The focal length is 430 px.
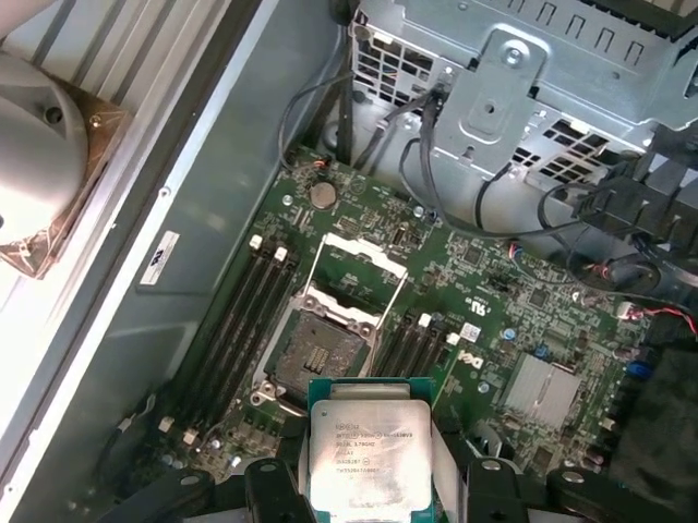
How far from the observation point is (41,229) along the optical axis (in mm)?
348

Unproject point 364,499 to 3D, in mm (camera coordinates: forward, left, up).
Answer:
(152, -7, -82)

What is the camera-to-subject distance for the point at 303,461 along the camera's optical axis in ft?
0.455

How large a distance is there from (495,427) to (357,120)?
0.264m

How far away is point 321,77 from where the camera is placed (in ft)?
1.088

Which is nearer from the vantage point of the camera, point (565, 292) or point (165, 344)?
point (165, 344)

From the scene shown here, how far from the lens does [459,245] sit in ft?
1.085

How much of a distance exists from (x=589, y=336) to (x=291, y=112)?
0.903ft

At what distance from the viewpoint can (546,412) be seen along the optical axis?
0.310 meters

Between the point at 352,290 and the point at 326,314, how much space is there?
0.027 metres

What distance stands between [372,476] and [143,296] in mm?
148

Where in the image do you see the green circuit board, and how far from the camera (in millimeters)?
(490,317), 326 millimeters

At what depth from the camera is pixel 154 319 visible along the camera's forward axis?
0.827 ft

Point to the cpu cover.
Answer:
(369, 252)

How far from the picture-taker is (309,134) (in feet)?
1.160

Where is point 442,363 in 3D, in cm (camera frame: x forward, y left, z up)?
(30.8, -6.8, -6.9)

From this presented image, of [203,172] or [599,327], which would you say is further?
[599,327]

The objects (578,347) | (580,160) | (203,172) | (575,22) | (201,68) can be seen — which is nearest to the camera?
(201,68)

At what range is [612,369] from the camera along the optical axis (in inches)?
12.66
